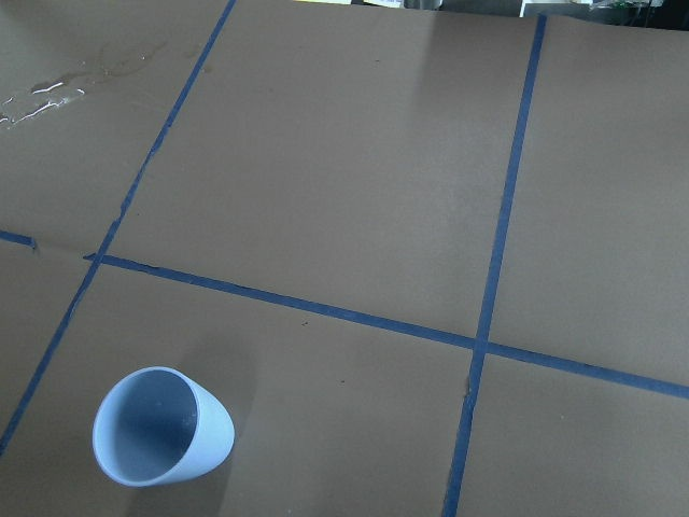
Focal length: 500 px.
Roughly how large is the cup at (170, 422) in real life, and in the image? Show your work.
True size ≈ 10.1 cm
Opposite edges: (93, 437), (227, 412)
Size in the image = √((227 - 93)² + (437 - 412)²) = 136 px
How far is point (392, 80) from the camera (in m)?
0.57
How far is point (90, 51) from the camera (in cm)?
66.8
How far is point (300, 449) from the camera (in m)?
0.42
